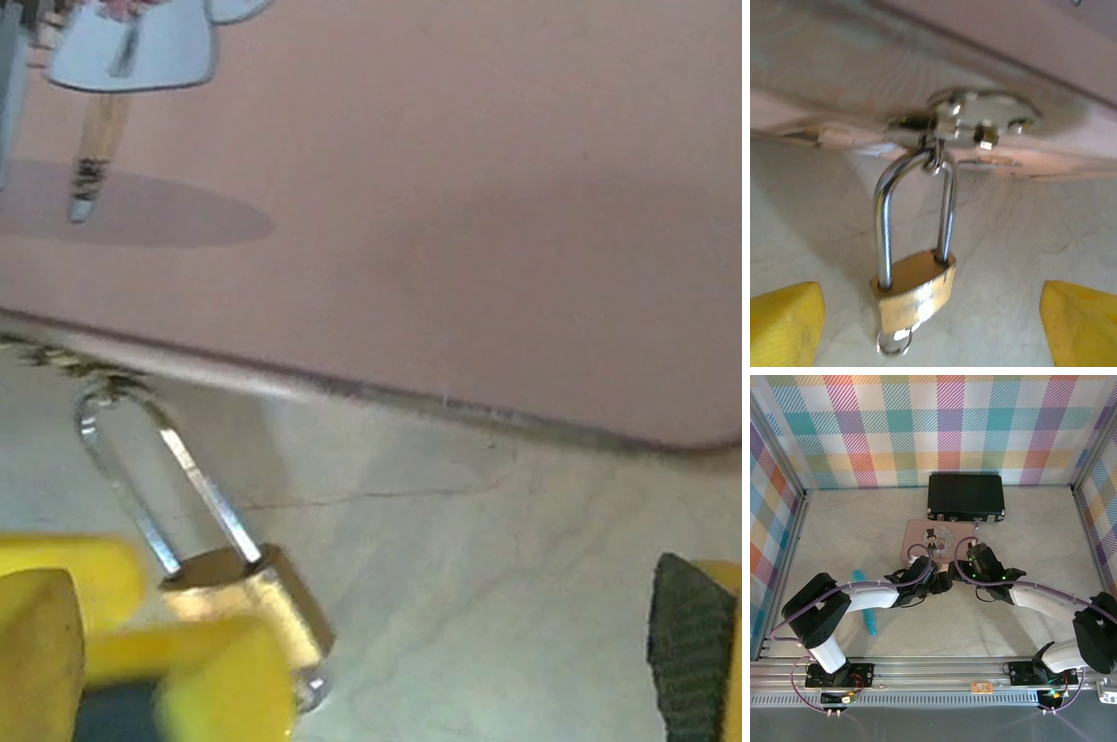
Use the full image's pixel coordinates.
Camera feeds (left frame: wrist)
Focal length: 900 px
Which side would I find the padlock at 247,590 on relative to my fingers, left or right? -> left
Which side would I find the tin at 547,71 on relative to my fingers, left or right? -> right
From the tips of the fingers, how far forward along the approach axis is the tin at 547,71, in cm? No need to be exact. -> 4
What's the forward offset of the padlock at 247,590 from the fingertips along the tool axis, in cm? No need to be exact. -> 7
